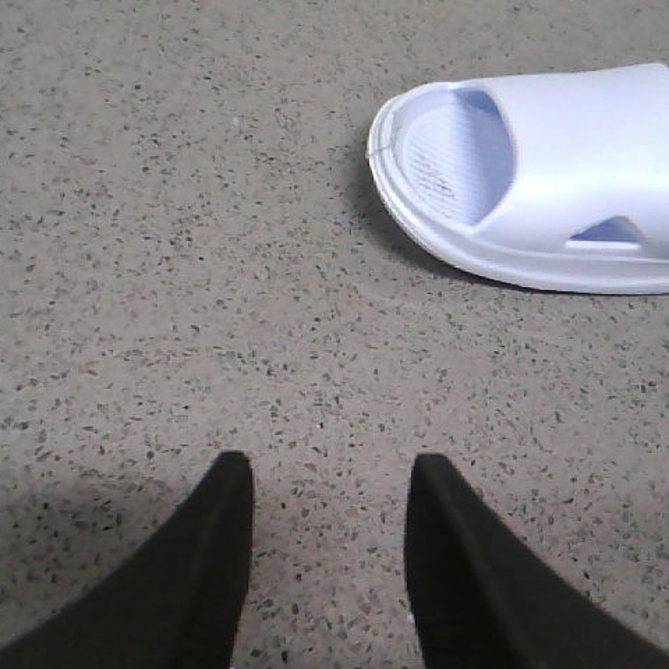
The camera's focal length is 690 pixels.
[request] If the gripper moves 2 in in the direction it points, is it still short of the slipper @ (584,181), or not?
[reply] Yes.
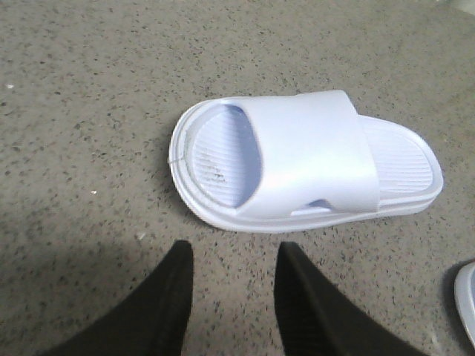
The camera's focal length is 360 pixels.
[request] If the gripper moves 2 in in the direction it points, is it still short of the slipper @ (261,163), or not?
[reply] Yes.
